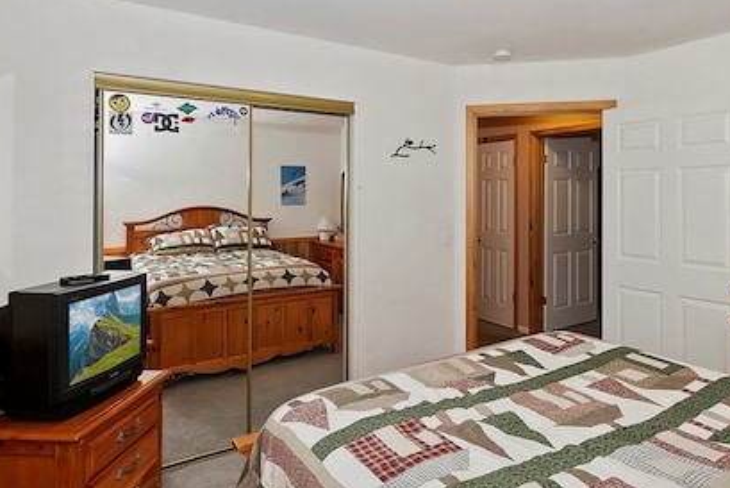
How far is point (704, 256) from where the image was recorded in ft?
9.44

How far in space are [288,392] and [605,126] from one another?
2.72 m

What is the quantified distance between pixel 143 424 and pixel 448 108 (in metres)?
2.70

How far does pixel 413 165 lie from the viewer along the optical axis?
3.60 m

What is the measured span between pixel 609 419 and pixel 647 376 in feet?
1.54

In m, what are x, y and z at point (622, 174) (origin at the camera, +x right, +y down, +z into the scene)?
(1.73, -0.47, 3.28)

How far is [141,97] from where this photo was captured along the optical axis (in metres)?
2.71

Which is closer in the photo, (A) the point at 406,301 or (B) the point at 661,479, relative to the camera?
(B) the point at 661,479

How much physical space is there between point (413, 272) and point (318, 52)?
162cm

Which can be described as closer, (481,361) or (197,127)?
(481,361)

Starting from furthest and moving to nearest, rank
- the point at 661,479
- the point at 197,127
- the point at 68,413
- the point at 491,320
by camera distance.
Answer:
1. the point at 491,320
2. the point at 197,127
3. the point at 68,413
4. the point at 661,479

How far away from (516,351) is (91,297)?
1.78 m

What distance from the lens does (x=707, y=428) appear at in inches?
61.5

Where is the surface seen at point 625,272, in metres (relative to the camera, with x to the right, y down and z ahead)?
(1.75, 0.18, 3.33)

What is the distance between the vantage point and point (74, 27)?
8.20ft

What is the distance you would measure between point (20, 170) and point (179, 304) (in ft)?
3.44

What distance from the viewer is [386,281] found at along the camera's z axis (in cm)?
356

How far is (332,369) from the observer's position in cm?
354

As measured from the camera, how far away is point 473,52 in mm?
3302

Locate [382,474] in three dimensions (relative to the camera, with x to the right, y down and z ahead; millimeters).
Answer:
(54, 578, 1382)

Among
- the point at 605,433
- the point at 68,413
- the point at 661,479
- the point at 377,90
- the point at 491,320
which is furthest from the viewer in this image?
the point at 491,320

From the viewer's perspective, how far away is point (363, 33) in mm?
2975

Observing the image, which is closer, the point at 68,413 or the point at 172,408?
the point at 68,413
